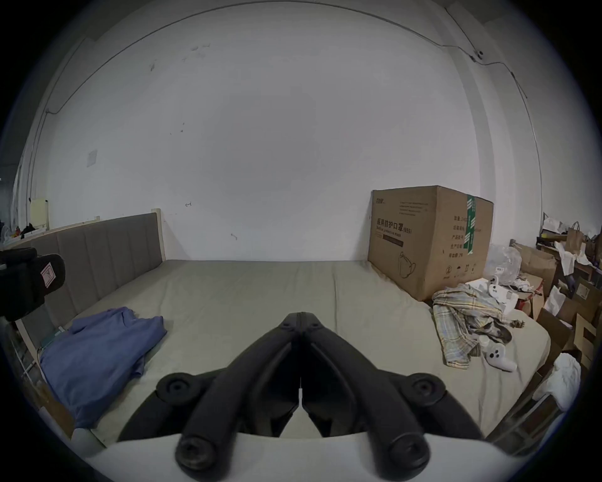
**What depth does the camera see pixel (368, 138) at?**
1029 millimetres

**What depth does the camera see pixel (375, 201) at?**
1097 millimetres

**What depth does the camera see pixel (193, 338) at?**
411 millimetres

**What depth does the camera see pixel (225, 224) at?**
1096 millimetres

**What depth does the camera see pixel (298, 219) at?**
1128 millimetres

